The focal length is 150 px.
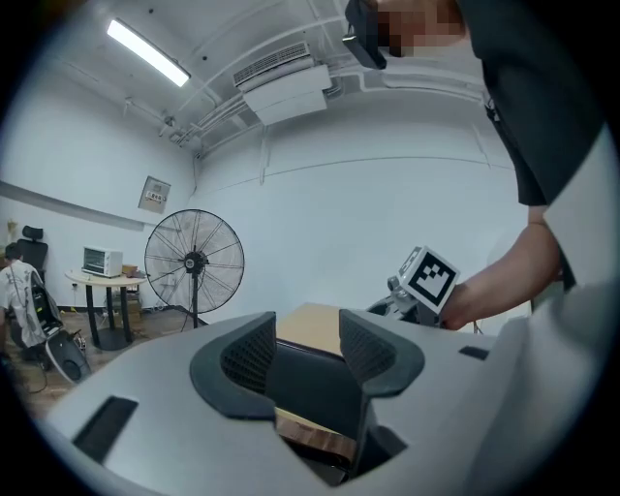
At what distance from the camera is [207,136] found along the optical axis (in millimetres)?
2104

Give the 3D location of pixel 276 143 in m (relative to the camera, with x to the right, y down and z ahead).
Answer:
(-0.449, -1.412, 1.824)

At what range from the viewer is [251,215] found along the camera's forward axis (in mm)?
1768

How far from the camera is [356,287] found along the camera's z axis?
4.018ft

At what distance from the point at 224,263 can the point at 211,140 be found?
9.167ft

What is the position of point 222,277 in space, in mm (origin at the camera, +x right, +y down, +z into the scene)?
(-678, 274, 1045)

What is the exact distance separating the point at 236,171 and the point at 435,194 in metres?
2.581

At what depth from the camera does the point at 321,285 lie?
52.53 inches

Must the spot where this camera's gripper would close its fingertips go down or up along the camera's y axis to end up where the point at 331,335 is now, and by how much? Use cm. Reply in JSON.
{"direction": "down", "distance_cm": 44.3}

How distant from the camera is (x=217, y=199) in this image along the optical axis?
2.108m

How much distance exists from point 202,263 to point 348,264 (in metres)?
1.224

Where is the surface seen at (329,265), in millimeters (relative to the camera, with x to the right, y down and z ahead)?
(200, 212, 1333)

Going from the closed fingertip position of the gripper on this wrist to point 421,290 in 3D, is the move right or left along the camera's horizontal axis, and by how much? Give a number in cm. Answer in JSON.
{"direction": "right", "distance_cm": 12.8}

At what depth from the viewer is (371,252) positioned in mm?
1223

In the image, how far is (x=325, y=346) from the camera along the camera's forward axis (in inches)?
23.51

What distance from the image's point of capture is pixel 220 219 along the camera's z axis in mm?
1039

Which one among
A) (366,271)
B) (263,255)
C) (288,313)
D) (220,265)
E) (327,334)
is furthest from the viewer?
(263,255)

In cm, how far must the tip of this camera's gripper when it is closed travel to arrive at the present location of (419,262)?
14.3

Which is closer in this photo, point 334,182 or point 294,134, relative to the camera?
point 334,182

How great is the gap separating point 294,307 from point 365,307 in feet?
2.219

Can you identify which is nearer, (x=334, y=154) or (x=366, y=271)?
(x=366, y=271)

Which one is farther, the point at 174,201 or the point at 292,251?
the point at 174,201

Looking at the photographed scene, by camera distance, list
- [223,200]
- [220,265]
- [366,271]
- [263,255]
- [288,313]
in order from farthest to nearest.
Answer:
[223,200] → [263,255] → [288,313] → [366,271] → [220,265]

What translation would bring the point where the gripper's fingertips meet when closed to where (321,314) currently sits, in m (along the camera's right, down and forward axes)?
(0.089, 0.483, 0.919)

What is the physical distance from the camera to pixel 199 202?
2.329 meters

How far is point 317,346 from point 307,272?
83.0cm

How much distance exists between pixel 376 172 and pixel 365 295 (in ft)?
3.866
